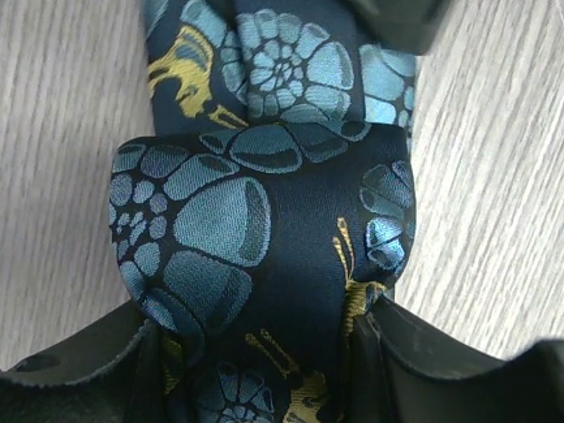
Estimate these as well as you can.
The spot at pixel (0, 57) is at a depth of 14 cm.
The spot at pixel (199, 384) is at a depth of 11 cm.
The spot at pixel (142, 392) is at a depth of 7 cm.
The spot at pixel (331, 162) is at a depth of 11 cm.
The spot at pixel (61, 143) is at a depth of 14 cm.
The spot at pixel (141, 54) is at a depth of 14 cm.
